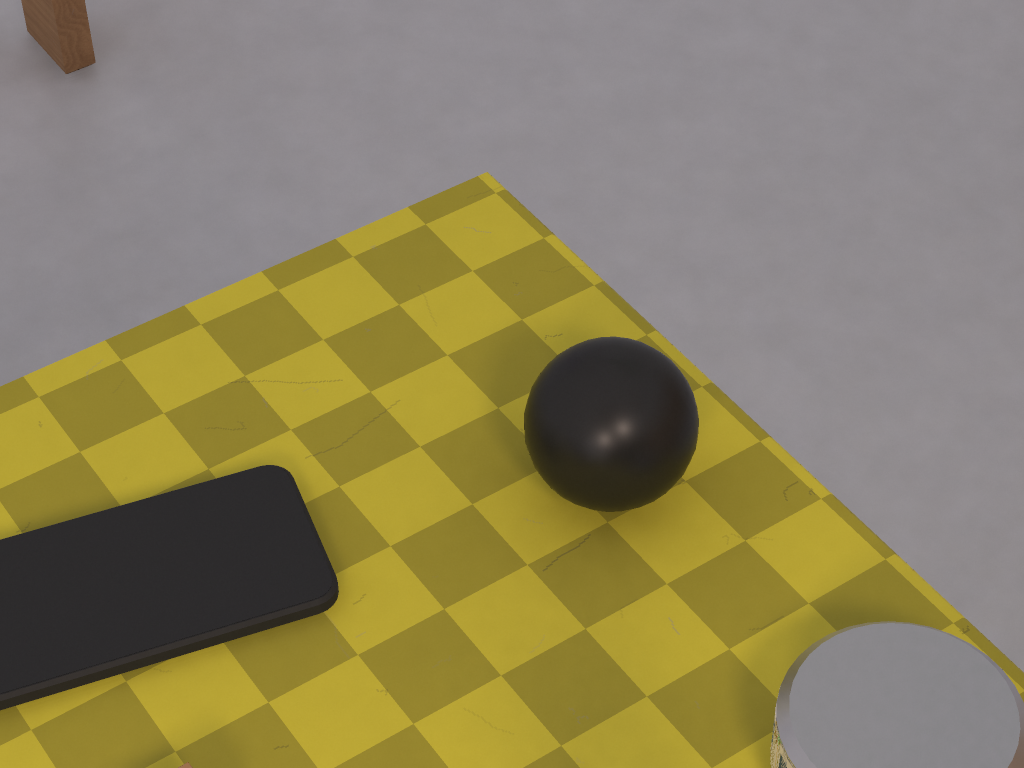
The spot at pixel (285, 148) vs the spot at pixel (222, 590): is the first one nearer the camera?
no

closer to camera: the spot at pixel (488, 6) or the ball near (611, 424)?
the ball near (611, 424)

how far the spot at pixel (976, 206) from the ball near (611, 424)
144 cm

